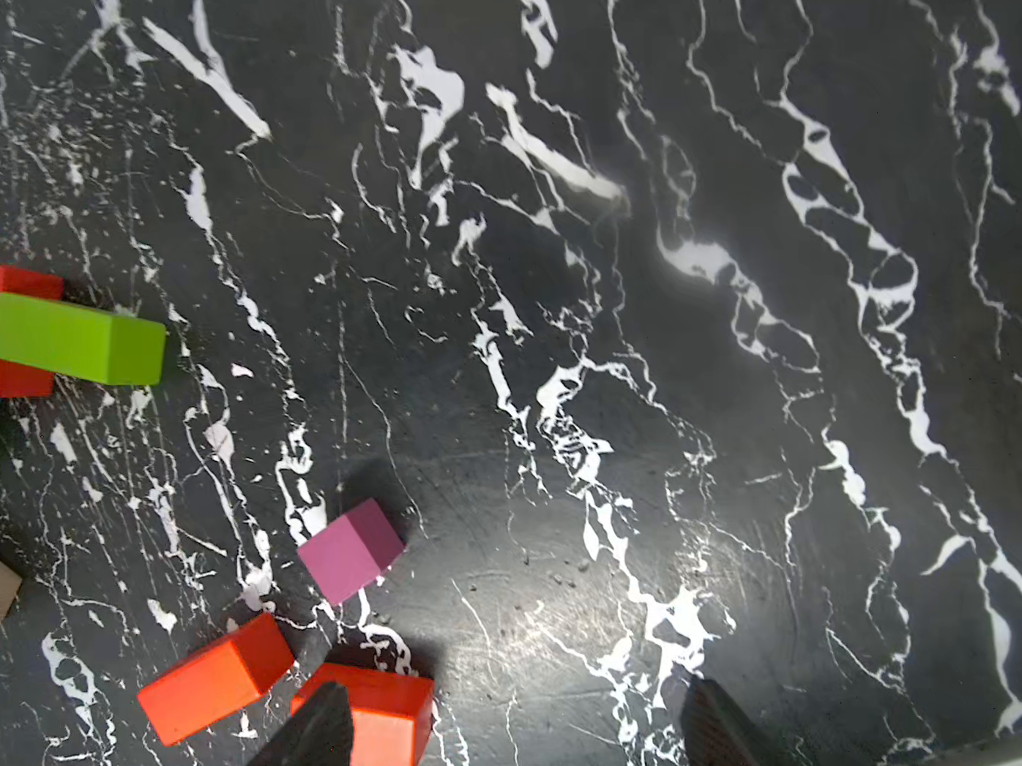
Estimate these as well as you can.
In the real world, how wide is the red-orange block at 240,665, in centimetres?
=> 3.1 cm.
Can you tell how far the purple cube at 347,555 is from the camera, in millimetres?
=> 215 mm.
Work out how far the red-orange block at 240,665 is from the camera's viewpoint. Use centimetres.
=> 22.7 cm.
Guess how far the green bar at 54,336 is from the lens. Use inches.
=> 8.8 in.
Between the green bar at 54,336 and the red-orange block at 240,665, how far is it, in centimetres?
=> 16.4 cm.
